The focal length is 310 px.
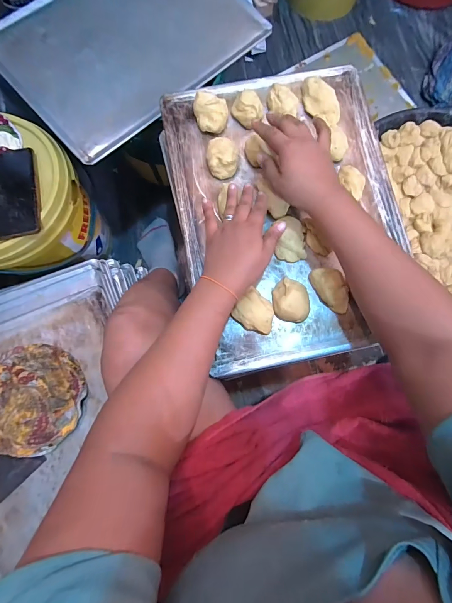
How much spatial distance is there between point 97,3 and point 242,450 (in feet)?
2.739

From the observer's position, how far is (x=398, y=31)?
0.973 metres

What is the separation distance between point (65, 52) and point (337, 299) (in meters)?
0.636

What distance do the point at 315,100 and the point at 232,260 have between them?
0.318 meters

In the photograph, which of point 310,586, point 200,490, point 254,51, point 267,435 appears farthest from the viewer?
point 254,51

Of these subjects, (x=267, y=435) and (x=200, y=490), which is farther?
(x=267, y=435)

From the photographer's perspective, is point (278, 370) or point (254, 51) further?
point (254, 51)

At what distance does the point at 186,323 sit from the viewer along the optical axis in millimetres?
355

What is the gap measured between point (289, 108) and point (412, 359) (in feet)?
1.325

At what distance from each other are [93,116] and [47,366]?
1.493ft

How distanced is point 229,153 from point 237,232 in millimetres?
147

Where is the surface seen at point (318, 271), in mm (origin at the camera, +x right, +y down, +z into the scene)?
(135, -44, 433)

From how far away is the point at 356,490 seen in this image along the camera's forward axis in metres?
0.348

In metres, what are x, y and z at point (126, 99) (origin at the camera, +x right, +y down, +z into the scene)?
(-0.181, -0.376, 0.576)

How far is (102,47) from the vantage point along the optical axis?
0.576 metres

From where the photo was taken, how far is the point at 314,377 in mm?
581

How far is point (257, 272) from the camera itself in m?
0.391

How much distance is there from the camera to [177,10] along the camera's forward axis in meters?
0.625

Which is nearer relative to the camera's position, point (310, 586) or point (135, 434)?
point (310, 586)

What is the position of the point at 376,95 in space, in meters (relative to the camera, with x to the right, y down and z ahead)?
(0.482, -0.655, 0.933)

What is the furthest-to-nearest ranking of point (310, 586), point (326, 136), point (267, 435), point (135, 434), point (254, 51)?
point (254, 51), point (267, 435), point (326, 136), point (135, 434), point (310, 586)

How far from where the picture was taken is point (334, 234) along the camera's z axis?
1.193 ft

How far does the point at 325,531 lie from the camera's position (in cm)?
25.3
